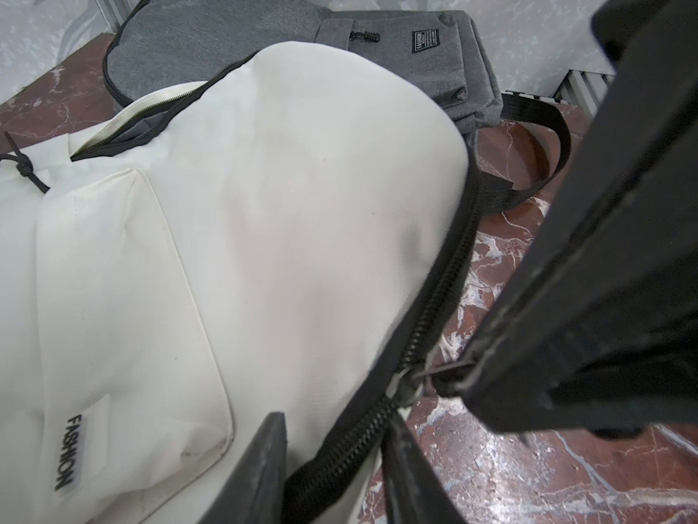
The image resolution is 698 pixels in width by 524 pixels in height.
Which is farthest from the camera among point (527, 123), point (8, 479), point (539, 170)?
point (527, 123)

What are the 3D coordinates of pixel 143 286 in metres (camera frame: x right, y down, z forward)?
(-0.120, 0.013, 0.164)

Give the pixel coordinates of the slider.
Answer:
(405, 384)

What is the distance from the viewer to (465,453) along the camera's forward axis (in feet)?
0.617

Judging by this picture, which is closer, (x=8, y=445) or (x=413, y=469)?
(x=413, y=469)

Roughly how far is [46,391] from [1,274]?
95mm

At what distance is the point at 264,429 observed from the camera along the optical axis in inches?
3.26

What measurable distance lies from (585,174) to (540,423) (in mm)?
50

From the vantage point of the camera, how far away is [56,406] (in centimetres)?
13.4

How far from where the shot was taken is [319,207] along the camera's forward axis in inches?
5.52

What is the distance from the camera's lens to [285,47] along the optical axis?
204 mm

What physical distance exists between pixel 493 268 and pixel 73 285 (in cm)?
30.5

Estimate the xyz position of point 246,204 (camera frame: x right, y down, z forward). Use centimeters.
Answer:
(-6.0, -3.1, 16.8)

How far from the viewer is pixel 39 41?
0.382 meters

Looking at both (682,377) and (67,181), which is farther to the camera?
(67,181)

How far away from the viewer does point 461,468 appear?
0.603 feet

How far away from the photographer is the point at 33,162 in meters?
0.229

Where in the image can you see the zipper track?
(447, 281)
